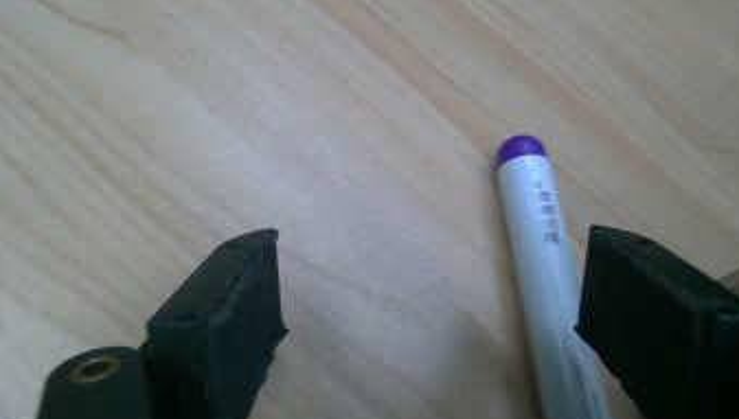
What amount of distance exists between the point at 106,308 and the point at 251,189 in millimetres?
43

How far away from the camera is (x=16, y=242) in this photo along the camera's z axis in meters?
0.108

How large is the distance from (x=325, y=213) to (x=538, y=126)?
0.260 ft

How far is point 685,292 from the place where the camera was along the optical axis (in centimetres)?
6.4

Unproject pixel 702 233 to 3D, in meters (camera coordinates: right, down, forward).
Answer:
(0.110, 0.008, 0.151)

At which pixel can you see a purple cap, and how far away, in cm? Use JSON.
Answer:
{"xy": [520, 150], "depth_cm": 13.7}

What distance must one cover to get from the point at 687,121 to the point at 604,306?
0.130 meters

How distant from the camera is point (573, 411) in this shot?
0.096 m

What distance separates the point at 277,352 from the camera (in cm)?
10.8

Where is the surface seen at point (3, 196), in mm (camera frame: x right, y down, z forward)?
(-83, -3, 112)

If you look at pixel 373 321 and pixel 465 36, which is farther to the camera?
pixel 465 36

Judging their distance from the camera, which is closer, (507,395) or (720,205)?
(507,395)

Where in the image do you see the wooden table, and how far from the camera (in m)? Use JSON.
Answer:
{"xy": [150, 126], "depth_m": 0.128}

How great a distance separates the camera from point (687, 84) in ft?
0.602

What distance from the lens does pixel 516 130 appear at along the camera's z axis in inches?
6.03

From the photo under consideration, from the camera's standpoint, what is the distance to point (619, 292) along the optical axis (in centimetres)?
7.8

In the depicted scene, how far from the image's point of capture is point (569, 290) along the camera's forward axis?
115 mm

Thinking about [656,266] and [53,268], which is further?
[53,268]

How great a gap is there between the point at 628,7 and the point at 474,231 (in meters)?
0.137
